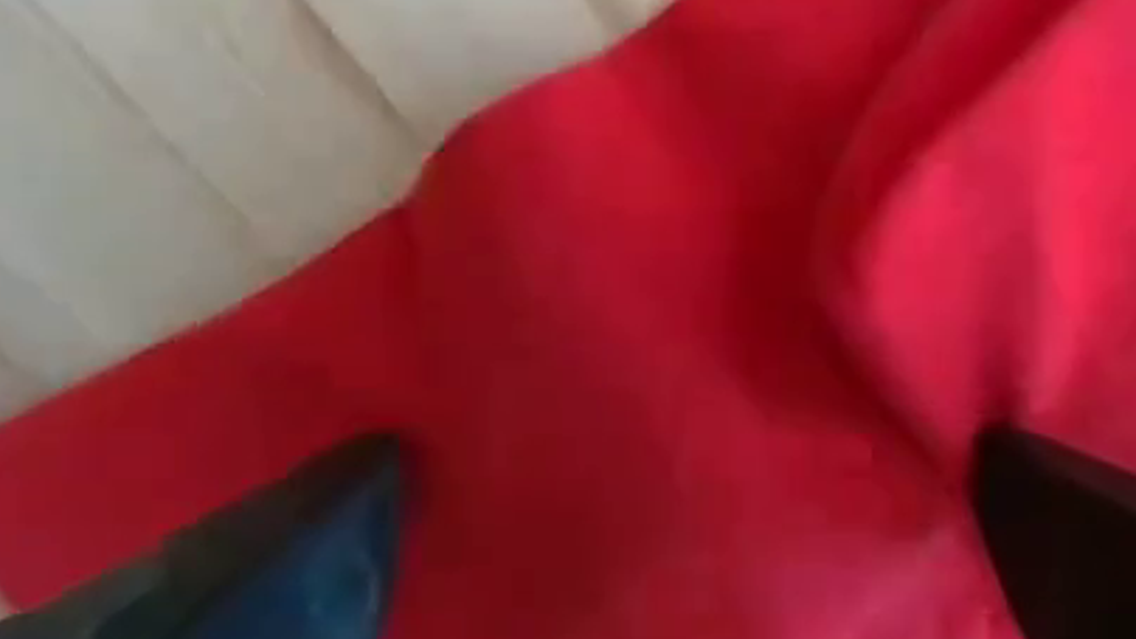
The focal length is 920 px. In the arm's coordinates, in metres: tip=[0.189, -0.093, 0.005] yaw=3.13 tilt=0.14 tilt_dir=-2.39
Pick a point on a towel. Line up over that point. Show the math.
Towel: at (659, 226)
Spot straight below the gripper: (696, 465)
Error right in the picture ≈ -0.004 m
Error up in the picture ≈ 0.028 m
Picture right, in the arm's axes = (cos(yaw), sin(yaw)) = (cos(3.13), sin(3.13)) = (-1.000, 0.012)
Picture up, in the arm's axes = (-sin(yaw), cos(yaw)) = (-0.012, -1.000)
Move = error right * picture right + error up * picture up = -0.004 * (-1.000, 0.012) + 0.028 * (-0.012, -1.000) = (0.004, -0.028) m
Goal = tip + move = (0.189, -0.093) + (0.004, -0.028) = (0.193, -0.121) m
Length of the move = sqrt(0.004^2 + (-0.028)^2) = 0.028 m
Lined up before the move (within 0.02 m)? 0.028 >= 0.02, so no
